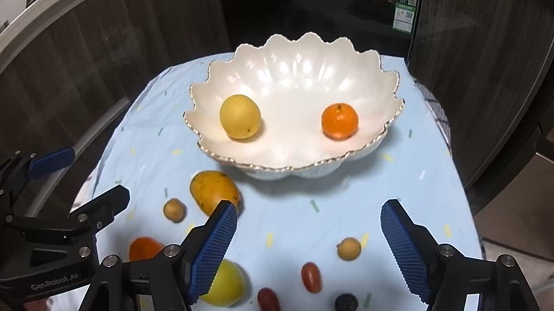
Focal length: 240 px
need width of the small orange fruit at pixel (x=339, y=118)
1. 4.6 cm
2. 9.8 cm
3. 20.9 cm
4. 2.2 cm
1.
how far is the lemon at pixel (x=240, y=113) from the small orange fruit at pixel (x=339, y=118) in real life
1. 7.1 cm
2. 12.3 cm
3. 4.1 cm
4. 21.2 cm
2.
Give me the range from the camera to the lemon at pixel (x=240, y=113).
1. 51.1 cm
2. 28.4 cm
2.
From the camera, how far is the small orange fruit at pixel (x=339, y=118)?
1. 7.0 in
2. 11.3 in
2.
